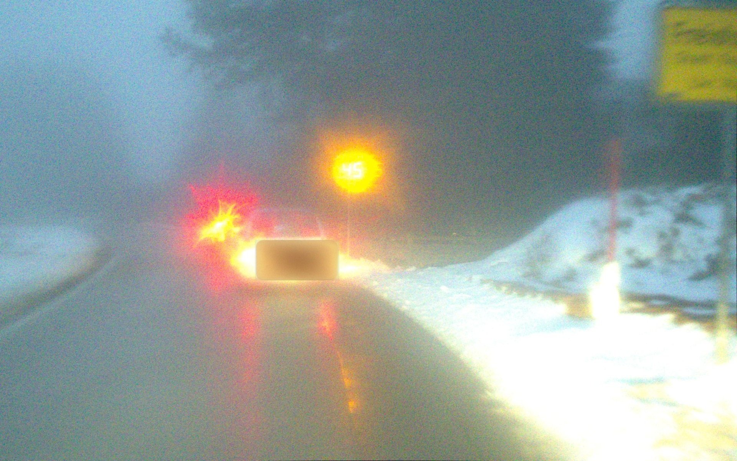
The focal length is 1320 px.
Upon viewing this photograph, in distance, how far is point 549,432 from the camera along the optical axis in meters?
8.58

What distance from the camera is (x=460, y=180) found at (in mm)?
27533

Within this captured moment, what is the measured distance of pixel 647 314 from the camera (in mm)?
10697

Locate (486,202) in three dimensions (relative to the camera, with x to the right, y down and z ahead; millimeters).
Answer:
(2556, -485, 27788)

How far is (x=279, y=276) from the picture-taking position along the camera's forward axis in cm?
2115

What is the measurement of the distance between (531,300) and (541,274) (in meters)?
3.89

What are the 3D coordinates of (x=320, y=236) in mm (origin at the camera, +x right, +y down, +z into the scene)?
(-747, 163, 21405)

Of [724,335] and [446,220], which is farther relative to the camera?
[446,220]

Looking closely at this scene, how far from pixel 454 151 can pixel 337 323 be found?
722 centimetres

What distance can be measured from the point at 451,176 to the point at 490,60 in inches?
99.2

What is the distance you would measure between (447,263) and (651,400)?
18329 mm

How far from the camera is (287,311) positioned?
21.1 m

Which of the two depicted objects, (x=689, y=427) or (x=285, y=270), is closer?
(x=689, y=427)

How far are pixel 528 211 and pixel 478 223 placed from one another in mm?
1079

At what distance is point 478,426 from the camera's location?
912 cm

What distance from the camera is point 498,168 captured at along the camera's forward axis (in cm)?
2668

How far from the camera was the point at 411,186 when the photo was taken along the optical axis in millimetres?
28121

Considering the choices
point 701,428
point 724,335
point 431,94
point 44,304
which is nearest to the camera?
point 701,428

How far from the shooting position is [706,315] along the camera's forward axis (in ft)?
35.1

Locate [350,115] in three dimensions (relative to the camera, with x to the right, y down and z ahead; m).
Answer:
(-0.41, -2.88, 34.73)

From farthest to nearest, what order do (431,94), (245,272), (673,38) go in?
(431,94)
(245,272)
(673,38)

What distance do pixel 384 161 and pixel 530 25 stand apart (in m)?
5.87

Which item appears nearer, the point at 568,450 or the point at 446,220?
the point at 568,450
